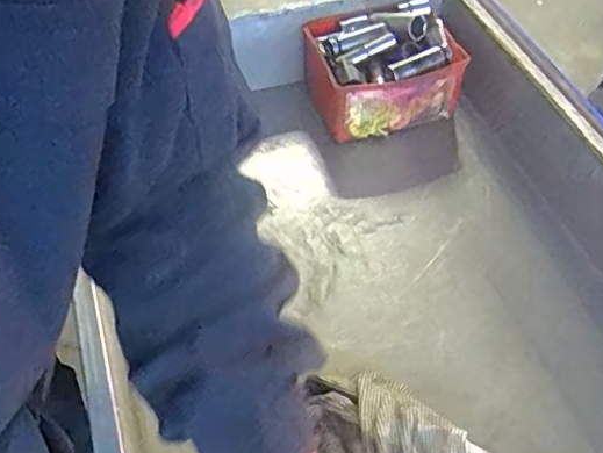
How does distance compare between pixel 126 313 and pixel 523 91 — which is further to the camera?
pixel 523 91

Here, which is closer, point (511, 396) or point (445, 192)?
point (511, 396)

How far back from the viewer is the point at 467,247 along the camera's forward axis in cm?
73.4

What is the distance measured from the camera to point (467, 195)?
79.6 centimetres

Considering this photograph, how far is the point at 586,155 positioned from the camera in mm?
704

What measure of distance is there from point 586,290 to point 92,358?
20.16 inches

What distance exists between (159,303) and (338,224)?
0.403 meters

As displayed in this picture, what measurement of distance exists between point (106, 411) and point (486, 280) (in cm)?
41.0

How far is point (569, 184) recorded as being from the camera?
740mm

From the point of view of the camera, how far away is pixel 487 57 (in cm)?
83.0

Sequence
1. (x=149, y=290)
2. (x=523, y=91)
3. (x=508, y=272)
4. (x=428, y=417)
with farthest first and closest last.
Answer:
(x=523, y=91), (x=508, y=272), (x=428, y=417), (x=149, y=290)

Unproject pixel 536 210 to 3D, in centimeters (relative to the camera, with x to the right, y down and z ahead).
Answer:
(27.8, -1.9, 77.9)

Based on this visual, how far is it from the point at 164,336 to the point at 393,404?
25.5cm

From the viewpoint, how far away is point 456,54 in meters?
0.814

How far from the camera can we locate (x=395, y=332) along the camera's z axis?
668 mm

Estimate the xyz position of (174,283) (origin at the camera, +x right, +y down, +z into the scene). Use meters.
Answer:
(-0.071, 0.032, 0.371)

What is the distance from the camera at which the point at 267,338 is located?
0.380m

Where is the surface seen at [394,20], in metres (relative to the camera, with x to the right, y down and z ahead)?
(0.118, -0.263, 0.841)

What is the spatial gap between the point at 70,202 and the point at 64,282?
0.041m

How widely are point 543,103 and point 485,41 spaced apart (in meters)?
0.131

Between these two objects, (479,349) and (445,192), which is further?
(445,192)

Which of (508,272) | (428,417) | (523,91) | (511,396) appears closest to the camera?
(428,417)

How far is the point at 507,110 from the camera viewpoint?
2.702ft
